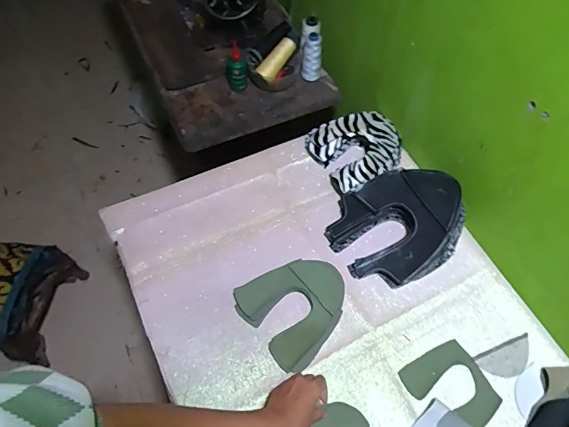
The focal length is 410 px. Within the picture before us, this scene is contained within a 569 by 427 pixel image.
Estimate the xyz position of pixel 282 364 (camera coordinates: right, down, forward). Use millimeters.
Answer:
(-2, 240, 653)

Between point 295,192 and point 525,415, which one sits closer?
point 525,415

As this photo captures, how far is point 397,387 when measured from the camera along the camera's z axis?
64.2 centimetres

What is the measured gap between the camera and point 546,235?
0.649 m

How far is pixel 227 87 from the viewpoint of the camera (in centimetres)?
97.4

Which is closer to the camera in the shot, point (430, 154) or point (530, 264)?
point (530, 264)

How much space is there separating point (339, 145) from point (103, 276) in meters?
1.092

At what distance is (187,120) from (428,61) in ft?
1.766

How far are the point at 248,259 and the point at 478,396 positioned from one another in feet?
1.456

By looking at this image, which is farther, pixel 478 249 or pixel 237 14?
pixel 237 14

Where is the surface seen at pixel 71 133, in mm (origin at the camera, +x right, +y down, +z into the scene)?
(-947, -355, 1889)

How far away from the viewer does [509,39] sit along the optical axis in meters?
0.546

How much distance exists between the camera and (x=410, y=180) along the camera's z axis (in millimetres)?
741

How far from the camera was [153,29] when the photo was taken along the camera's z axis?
1077 mm

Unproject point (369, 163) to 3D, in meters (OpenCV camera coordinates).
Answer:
(0.167, -0.098, 0.797)

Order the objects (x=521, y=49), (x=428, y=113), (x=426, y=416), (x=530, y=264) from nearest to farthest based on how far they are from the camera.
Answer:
(x=521, y=49) < (x=426, y=416) < (x=530, y=264) < (x=428, y=113)

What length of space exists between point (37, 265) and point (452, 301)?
1.149 m

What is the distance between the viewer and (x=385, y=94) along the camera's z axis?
2.980ft

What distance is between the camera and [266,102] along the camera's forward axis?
977mm

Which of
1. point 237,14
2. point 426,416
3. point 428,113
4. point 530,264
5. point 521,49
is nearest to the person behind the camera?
point 521,49

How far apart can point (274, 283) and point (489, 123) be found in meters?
0.442

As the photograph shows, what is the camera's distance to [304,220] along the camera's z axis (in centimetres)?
80.0

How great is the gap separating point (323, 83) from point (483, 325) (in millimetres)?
645
